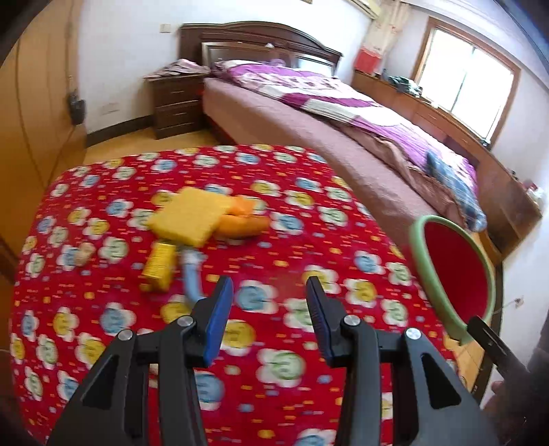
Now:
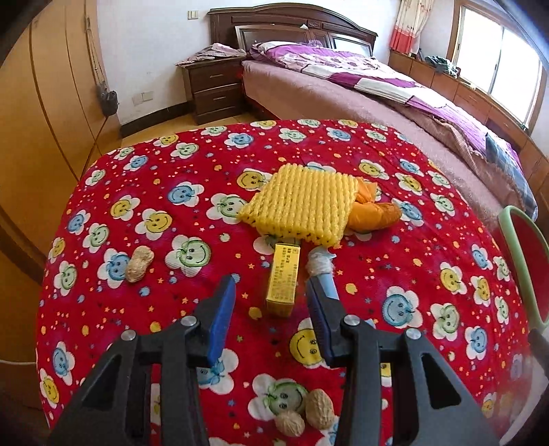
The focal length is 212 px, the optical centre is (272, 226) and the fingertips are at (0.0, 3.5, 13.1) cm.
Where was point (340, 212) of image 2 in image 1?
[205, 222]
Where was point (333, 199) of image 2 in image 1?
[204, 213]
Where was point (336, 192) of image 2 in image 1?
[210, 208]
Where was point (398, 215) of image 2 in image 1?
[263, 225]
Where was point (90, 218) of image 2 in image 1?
[54, 222]
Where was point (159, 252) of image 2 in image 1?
[97, 247]
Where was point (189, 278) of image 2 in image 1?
[112, 264]
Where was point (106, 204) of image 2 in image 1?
[65, 212]
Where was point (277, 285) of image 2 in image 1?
[151, 267]
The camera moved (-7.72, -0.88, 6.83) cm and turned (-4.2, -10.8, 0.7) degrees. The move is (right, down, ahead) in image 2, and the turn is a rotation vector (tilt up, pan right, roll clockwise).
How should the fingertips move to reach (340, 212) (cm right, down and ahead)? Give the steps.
Match in image 1: (205, 222)
Lens distortion: small
Without the rotation = (205, 222) rotated by (4.2, 10.8, -0.7) degrees = (247, 207)
Disparity in x = 247 - 340 = -93 px
Pixels from centre = 247 - 272 = -25 px
Depth = (focal length × move right - pixels from centre × move ahead) / disparity = (212 × (-7.72) - (-25) × 6.83) / (-93) = (-1636.64 - (-170.75)) / (-93) = -1465.89 / (-93) = 15.8 cm
Right of the camera ≈ 5.3 cm
Down from the camera ≈ -1.1 cm
From the fingertips = (right, down, depth) - fingertips = (5.3, -1.1, 15.8) - (0.0, 3.5, 13.1) = (5.3, -4.6, 2.7) cm
Between the fingers? no
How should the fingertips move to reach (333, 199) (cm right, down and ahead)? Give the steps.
Match in image 1: (204, 213)
Lens distortion: small
Without the rotation = (204, 213) rotated by (4.2, 10.8, -0.7) degrees = (245, 199)
Disparity in x = 245 - 333 = -88 px
Pixels from centre = 245 - 272 = -27 px
Depth = (focal length × move right - pixels from centre × move ahead) / disparity = (212 × (-7.72) - (-27) × 6.83) / (-88) = (-1636.64 - (-184.41)) / (-88) = -1452.23 / (-88) = 16.5 cm
Right of the camera ≈ 5.0 cm
Down from the camera ≈ -2.2 cm
From the fingertips = (right, down, depth) - fingertips = (5.0, -2.2, 16.5) - (0.0, 3.5, 13.1) = (5.0, -5.7, 3.4) cm
Between the fingers? no
